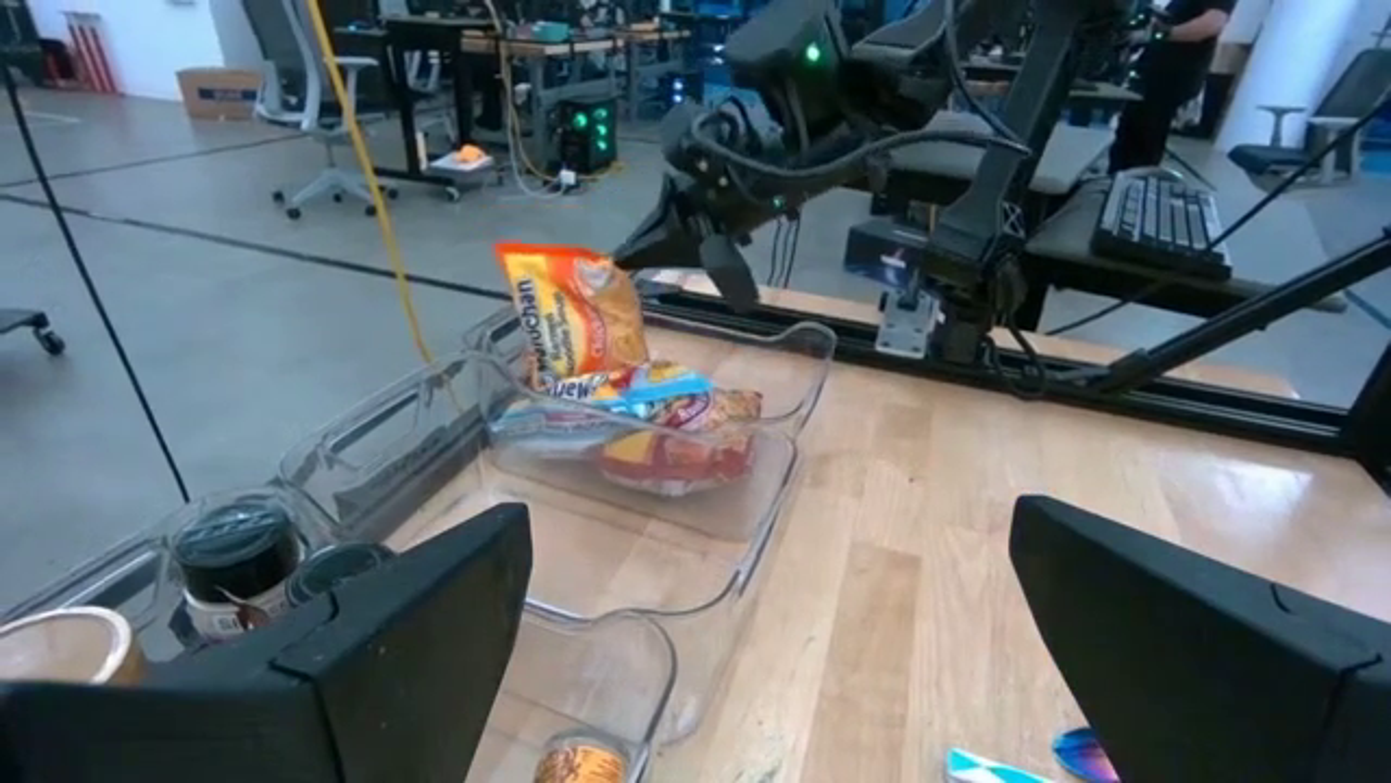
The span of the yellow snack packet at pixel [577, 303] from edge to edge is 8.7 cm.
From the lens, the yellow snack packet at pixel [577, 303] is about 52.2 cm away.
